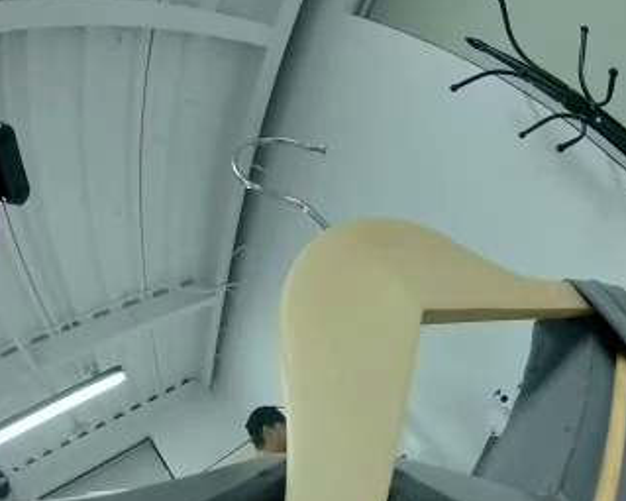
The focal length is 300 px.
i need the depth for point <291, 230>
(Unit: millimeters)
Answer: 1814 millimeters
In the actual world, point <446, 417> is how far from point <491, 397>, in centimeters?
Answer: 30.2 centimeters
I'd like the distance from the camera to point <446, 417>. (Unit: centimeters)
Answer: 128.0 centimeters
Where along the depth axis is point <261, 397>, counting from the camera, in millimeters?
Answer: 2667 millimeters
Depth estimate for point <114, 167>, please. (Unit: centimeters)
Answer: 141.0 centimeters
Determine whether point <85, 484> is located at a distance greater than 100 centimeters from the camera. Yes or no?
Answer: yes
